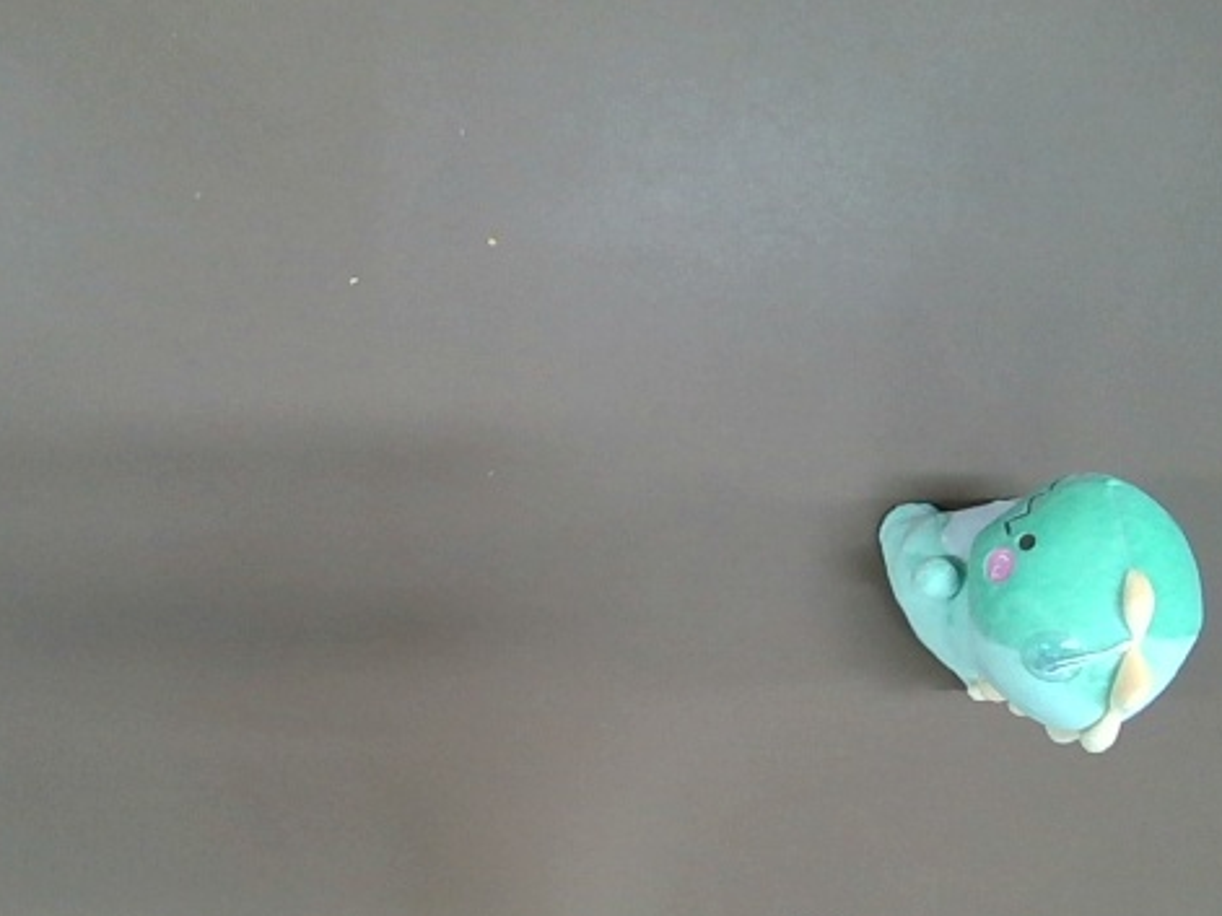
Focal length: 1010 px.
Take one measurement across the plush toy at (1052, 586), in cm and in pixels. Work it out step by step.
Real size ~ 13.2 cm
Edges: (975, 509), (1158, 692)
Size in the image = sqrt((1158 - 975)**2 + (692 - 509)**2) = 259 px
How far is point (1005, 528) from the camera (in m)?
0.485
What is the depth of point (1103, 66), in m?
0.547
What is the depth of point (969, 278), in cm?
57.8
